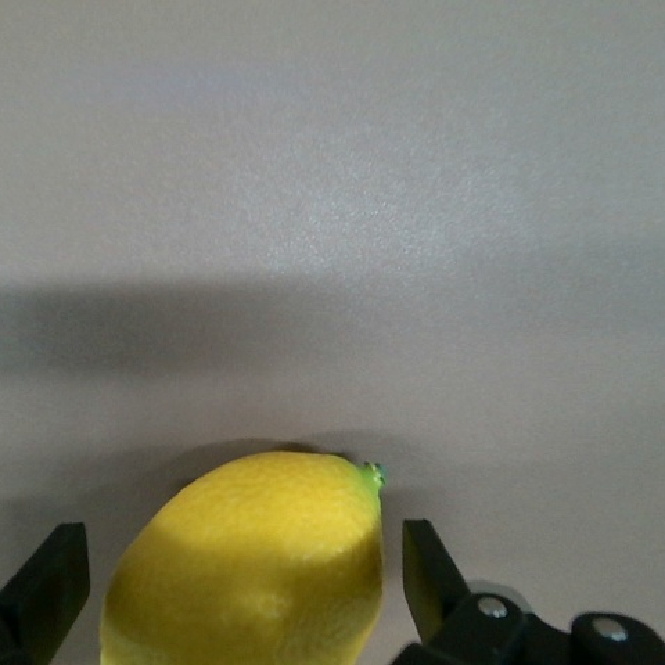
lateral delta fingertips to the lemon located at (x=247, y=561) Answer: right: 0.2 cm
